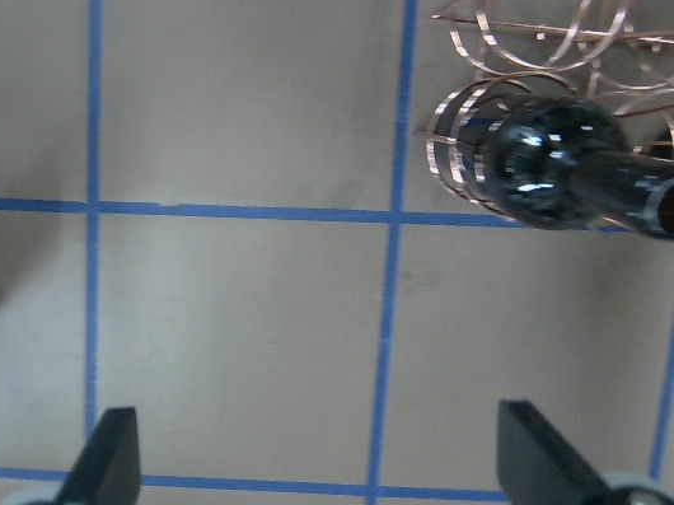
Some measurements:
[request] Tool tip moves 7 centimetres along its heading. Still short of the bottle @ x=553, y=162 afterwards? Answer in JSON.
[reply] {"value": true}
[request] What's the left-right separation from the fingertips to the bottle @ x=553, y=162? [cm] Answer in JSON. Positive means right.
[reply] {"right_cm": 12.4}
